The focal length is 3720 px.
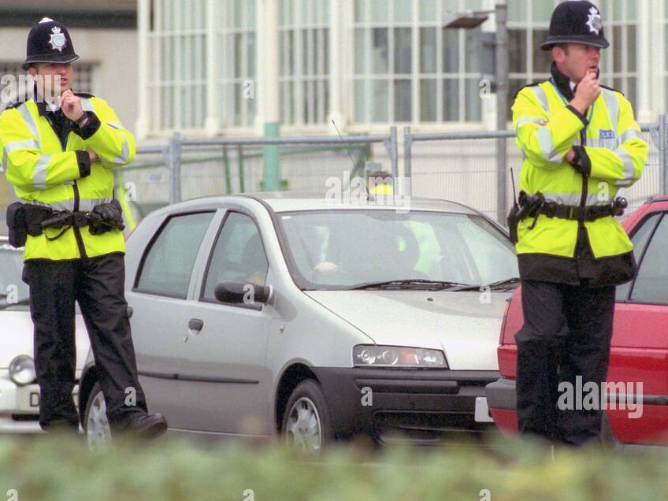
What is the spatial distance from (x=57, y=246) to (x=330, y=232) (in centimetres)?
313

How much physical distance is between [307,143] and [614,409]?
15426mm

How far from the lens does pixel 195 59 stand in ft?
179

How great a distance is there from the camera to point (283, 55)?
5193 centimetres

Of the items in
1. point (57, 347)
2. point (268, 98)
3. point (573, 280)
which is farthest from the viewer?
point (268, 98)

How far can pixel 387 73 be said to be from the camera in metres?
50.8

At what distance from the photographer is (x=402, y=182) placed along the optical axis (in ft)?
98.8

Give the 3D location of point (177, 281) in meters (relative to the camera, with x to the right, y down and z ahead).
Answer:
(-0.86, 0.17, 20.45)

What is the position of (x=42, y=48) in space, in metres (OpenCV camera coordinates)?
(-1.32, -0.91, 16.82)

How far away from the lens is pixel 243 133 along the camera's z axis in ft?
175

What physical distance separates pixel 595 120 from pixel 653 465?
7.96 m

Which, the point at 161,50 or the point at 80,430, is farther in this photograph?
the point at 161,50

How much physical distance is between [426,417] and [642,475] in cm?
1089

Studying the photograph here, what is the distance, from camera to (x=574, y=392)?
561 inches

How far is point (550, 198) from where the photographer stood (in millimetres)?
14266

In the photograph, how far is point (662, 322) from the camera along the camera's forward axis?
54.0ft

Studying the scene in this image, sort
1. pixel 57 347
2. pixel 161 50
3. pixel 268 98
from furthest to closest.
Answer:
pixel 161 50 > pixel 268 98 > pixel 57 347

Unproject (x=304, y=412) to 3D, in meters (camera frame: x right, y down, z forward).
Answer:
(-0.14, 0.77, 17.66)

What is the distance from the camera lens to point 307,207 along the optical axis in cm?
1986

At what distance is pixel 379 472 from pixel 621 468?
0.44 meters

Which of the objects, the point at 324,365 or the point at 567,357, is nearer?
the point at 567,357

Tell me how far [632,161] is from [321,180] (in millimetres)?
20147

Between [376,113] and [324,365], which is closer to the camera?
[324,365]
